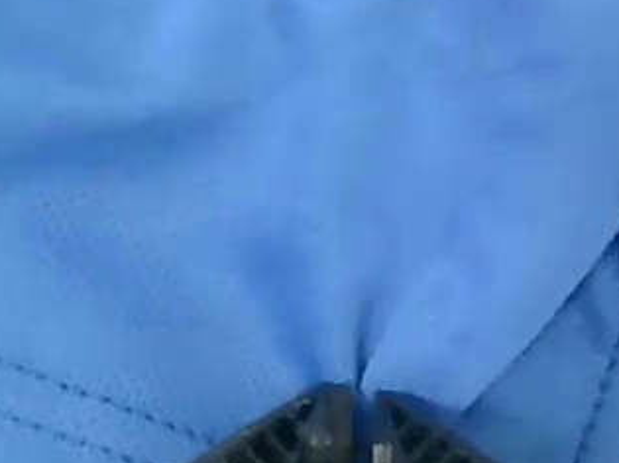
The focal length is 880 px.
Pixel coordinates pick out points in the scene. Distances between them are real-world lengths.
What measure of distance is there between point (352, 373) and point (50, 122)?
56mm

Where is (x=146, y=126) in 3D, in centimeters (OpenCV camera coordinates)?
(-2.3, -1.5, 13.4)

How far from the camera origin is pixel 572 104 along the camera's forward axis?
0.427ft

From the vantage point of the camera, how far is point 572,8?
0.13 meters

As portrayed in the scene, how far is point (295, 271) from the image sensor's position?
0.427ft

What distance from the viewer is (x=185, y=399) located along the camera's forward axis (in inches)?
5.06

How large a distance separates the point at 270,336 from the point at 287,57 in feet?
0.14

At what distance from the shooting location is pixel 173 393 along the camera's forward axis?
0.13 metres

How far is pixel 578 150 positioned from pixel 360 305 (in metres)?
0.04

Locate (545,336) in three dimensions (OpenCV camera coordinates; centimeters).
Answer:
(3.4, 1.5, 12.7)

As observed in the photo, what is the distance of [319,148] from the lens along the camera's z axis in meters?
0.13

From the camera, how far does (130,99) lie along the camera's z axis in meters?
0.13

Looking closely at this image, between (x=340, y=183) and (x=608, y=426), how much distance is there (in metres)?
0.05

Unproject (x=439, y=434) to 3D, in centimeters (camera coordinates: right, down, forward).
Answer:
(1.7, 2.7, 11.3)

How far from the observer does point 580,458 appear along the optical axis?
0.12 metres

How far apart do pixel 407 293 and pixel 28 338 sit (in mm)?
54

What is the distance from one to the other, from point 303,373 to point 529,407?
0.03 m

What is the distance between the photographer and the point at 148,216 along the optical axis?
0.435 feet
